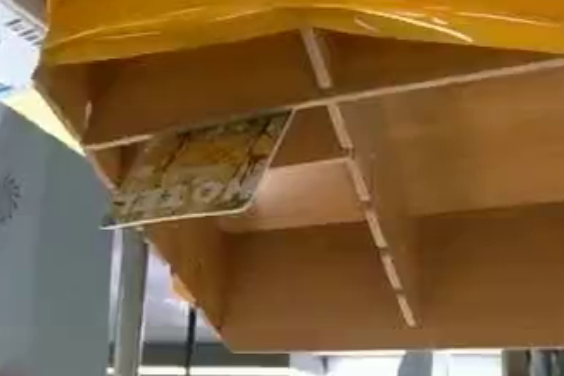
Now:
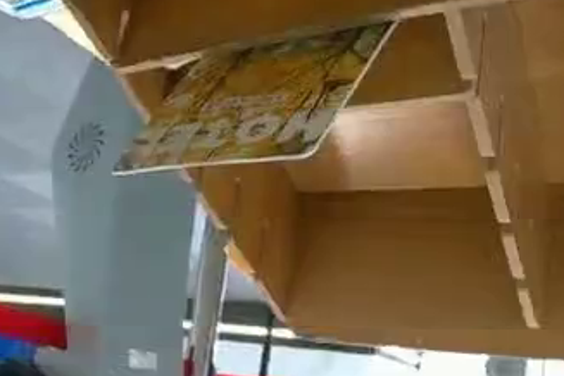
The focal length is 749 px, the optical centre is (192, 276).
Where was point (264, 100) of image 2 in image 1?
[208, 171]
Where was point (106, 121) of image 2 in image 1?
[20, 176]
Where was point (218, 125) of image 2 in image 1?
[176, 189]
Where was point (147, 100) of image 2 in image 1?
[109, 170]
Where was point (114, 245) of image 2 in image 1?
[37, 294]
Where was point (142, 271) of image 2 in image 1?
[65, 317]
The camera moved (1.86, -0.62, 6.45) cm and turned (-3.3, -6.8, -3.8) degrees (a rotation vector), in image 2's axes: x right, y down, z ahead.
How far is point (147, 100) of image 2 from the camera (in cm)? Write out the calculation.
Match in image 1: (109, 170)
Lens distortion: small
Corrected for the turn = (109, 170) rotated by (3.3, 6.8, 3.8) degrees = (206, 124)
Shift in x = 206 - 147 = 59 px
Pixels from centre = 206 - 192 = 14 px
Depth = (focal length × move right - pixels from centre × move ahead) / shift = (749 × 1.86 - 14 × 6.45) / 59 = (1393.14 - 90.3) / 59 = 1302.84 / 59 = 22.1 cm
